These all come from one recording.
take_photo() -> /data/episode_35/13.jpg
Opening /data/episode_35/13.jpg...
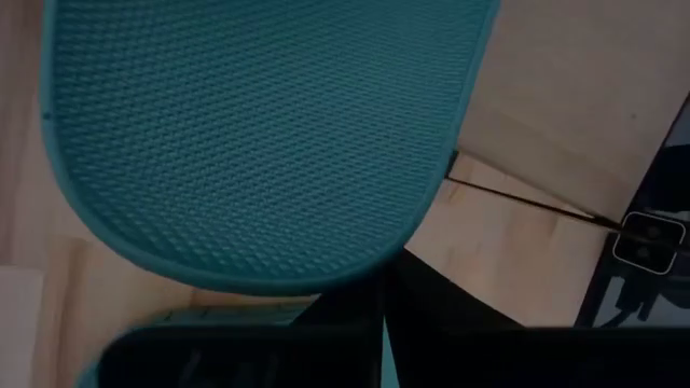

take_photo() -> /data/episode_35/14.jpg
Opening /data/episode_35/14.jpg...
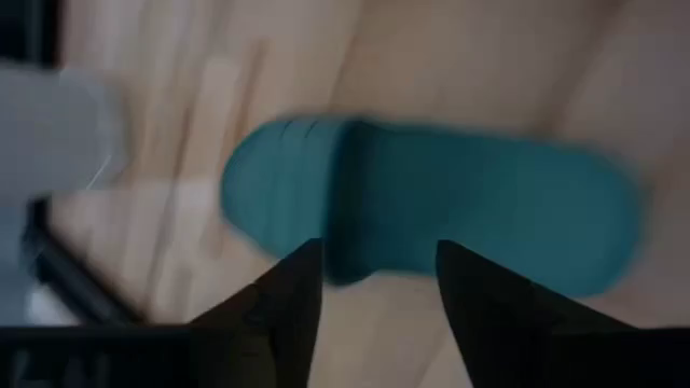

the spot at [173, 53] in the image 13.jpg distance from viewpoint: 0.08 m.
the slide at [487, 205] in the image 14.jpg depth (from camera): 0.19 m.
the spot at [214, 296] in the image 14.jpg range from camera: 0.35 m.
